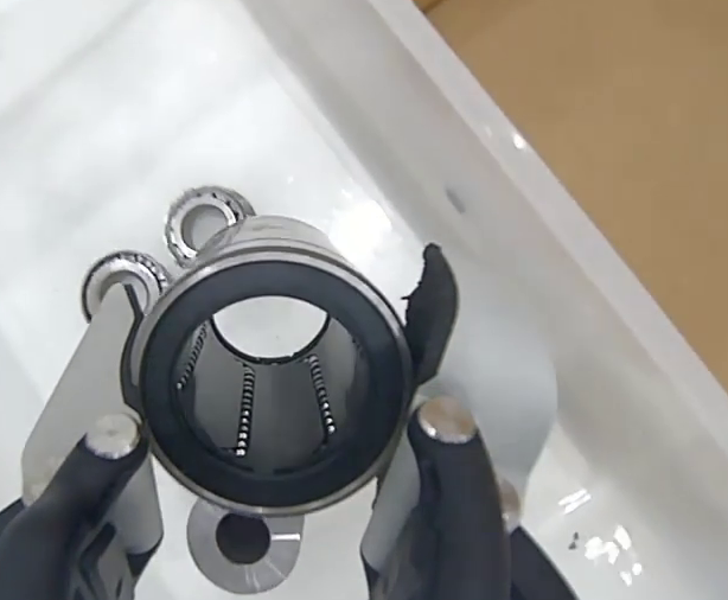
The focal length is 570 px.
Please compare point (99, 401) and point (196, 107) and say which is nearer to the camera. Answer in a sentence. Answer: Out of point (99, 401) and point (196, 107), closest to the camera is point (99, 401).
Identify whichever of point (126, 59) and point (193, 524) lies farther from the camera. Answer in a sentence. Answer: Of point (126, 59) and point (193, 524), the one with the larger depth is point (126, 59).
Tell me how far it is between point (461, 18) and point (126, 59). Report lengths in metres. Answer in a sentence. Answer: Taking depth into account, point (461, 18) and point (126, 59) are 0.140 m apart.
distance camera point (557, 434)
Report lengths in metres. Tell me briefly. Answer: The depth at point (557, 434) is 0.229 m.
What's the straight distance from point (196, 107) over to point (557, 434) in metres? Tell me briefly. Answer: The distance separating point (196, 107) and point (557, 434) is roughly 0.194 m.
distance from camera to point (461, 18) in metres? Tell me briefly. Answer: In camera coordinates, point (461, 18) has a depth of 0.230 m.
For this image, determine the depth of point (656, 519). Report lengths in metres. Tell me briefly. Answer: The depth at point (656, 519) is 0.214 m.
